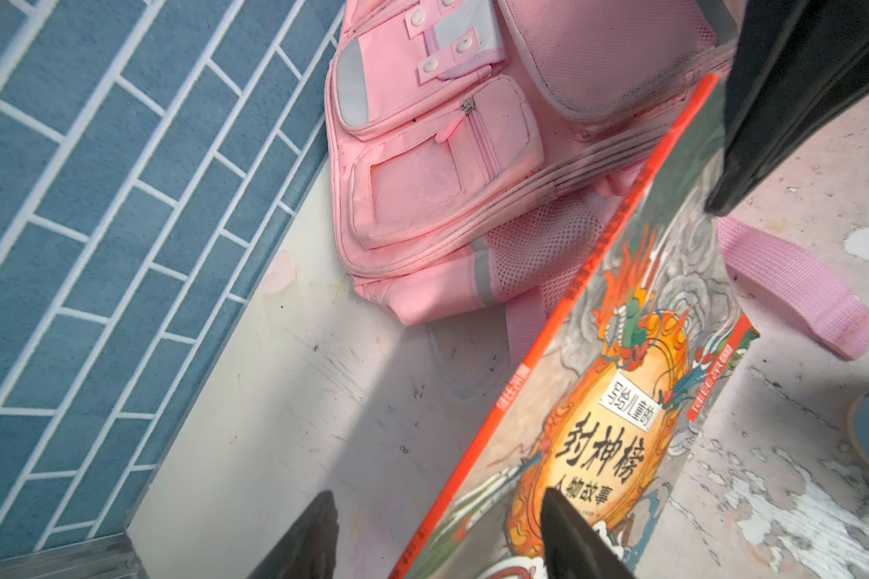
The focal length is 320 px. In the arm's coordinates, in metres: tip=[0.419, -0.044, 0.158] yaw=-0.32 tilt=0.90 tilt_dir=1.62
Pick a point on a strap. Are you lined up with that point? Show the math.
Strap: pixel (806, 295)
Going straight down, the gripper lands at: (523, 470)
Gap right in the image: about 0.164 m
Gap up in the image: about 0.086 m
Image right, in the arm's axes = (cos(yaw), sin(yaw)) = (cos(-0.32), sin(-0.32)) = (0.949, -0.315)
Image up, in the arm's axes = (-sin(yaw), cos(yaw)) = (0.315, 0.949)
Move = gap right * image right + gap up * image up = 0.164 * (0.949, -0.315) + 0.086 * (0.315, 0.949) = (0.183, 0.030) m
Target = tip + move = (0.419, -0.044) + (0.183, 0.030) = (0.602, -0.014) m
Length of the move = sqrt(0.183^2 + 0.030^2) = 0.185 m
Lined up (within 0.02 m)? 0.185 >= 0.02, so no
